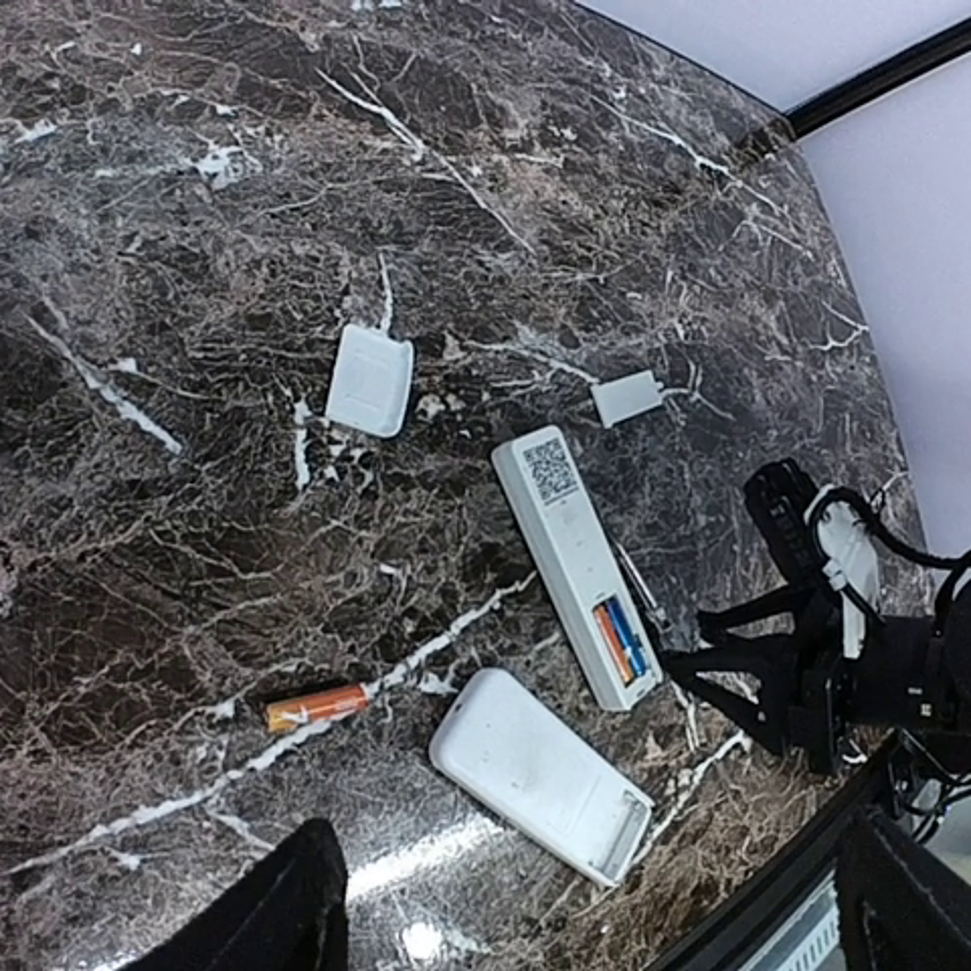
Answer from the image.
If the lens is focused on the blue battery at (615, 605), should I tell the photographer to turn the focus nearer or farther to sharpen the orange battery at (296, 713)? nearer
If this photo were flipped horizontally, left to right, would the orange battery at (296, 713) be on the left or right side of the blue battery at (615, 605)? right
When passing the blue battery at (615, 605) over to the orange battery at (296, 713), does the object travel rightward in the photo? no
